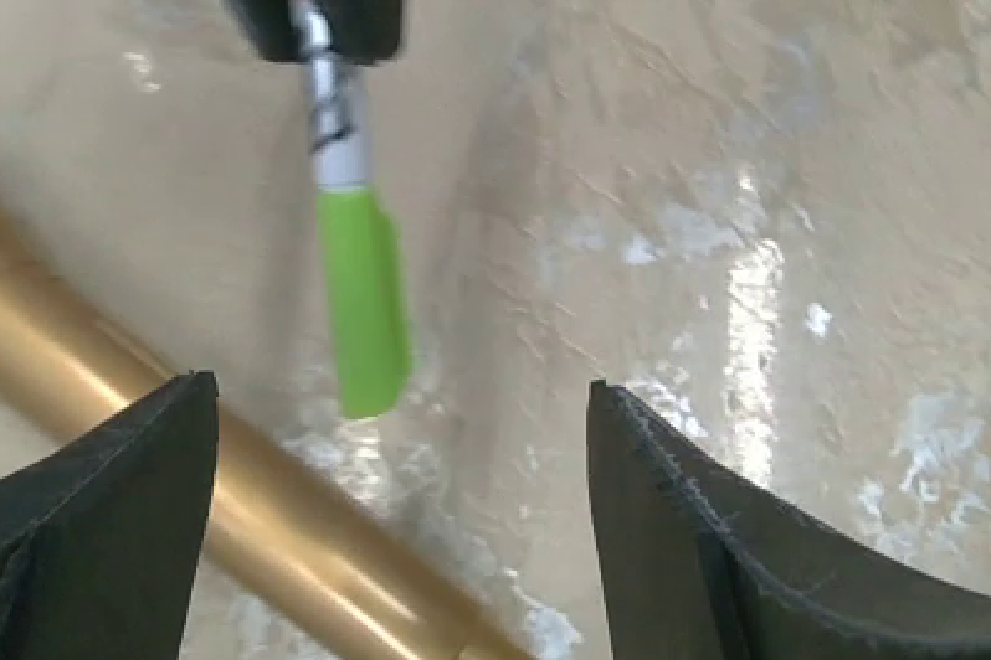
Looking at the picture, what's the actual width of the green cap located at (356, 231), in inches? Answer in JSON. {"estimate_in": 0.5}
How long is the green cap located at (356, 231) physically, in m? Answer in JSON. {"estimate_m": 0.041}
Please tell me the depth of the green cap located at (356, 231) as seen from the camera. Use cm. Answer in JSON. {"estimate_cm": 16.8}
